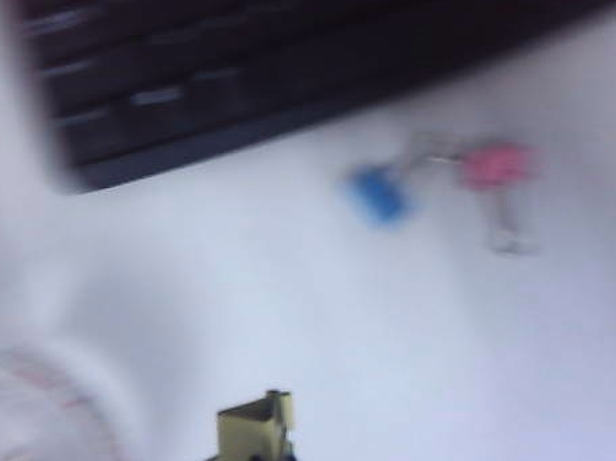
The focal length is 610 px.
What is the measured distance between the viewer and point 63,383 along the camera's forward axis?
23.5 centimetres

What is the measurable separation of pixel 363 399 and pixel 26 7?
0.195 m

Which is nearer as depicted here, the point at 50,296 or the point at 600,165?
the point at 50,296

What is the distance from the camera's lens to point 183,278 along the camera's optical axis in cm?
24.5

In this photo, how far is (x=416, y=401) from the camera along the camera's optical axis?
0.814ft

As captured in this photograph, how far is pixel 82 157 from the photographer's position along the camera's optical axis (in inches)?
9.04

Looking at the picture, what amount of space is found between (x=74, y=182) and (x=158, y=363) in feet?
0.249

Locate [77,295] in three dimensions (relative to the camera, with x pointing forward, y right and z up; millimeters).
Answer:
(240, -88, -25)

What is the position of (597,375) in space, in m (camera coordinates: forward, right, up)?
(0.257, 0.124, -0.062)

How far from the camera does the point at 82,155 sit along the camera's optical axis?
22.9 centimetres

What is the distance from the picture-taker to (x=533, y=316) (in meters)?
0.258

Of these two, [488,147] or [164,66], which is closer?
[164,66]

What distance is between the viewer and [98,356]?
237 mm

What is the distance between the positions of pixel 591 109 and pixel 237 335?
0.615 feet

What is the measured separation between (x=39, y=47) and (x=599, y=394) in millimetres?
261

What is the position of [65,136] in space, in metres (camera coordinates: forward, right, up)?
(0.229, -0.089, 0.034)

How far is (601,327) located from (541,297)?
3.0cm

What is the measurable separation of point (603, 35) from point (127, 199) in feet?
0.744

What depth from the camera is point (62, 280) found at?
9.45 inches

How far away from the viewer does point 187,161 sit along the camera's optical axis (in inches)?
9.45

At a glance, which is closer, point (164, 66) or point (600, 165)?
point (164, 66)
